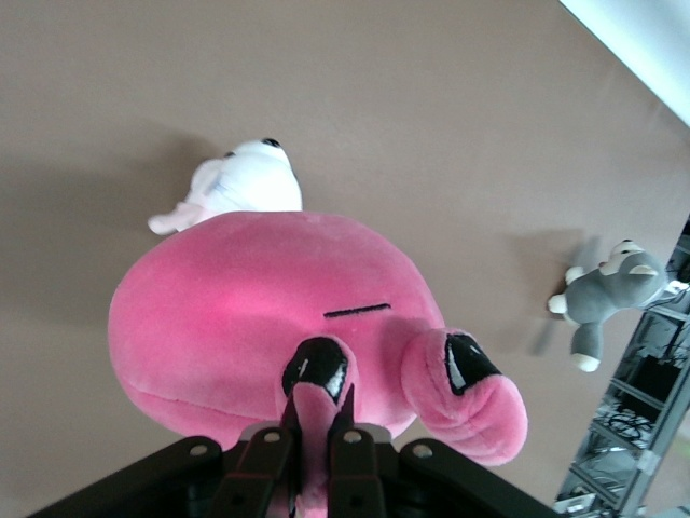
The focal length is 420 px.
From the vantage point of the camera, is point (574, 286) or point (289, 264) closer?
point (289, 264)

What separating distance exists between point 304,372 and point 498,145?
0.640 meters

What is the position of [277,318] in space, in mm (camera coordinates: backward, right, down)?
(-171, -29, 23)

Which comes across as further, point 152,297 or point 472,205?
point 472,205

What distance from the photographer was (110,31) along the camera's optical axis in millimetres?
397

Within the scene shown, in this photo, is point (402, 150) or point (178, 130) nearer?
point (178, 130)

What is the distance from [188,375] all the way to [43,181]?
1.168 feet

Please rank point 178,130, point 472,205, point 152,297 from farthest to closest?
point 472,205 > point 178,130 > point 152,297

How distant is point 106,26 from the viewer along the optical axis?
1.294ft

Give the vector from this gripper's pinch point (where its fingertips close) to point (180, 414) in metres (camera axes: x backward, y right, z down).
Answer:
(-0.005, -0.058, -0.001)

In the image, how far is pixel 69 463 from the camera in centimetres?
49.7

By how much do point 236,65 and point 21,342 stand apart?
1.233 feet

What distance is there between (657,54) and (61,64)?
0.966 metres

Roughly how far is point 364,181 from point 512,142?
28.8 centimetres

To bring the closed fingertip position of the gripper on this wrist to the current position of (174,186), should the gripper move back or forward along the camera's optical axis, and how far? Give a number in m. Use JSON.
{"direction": "forward", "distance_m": 0.300}

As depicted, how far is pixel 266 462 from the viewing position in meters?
0.106

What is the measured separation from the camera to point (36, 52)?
37.7 centimetres

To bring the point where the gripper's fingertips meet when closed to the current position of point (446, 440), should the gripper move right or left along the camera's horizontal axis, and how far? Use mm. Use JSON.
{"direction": "right", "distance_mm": 46}

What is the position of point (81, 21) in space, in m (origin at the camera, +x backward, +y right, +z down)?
(-0.385, -0.248, -0.225)

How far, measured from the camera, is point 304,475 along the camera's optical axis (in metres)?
0.118

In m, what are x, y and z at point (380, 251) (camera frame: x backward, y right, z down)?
(-0.192, 0.015, -0.005)

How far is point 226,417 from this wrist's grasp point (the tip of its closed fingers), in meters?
0.039

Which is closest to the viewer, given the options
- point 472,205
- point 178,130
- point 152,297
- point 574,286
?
point 152,297

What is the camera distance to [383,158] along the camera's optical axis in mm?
581

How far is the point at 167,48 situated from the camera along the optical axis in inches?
16.65

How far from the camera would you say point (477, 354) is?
0.506 feet

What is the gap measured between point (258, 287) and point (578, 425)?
47.79 inches
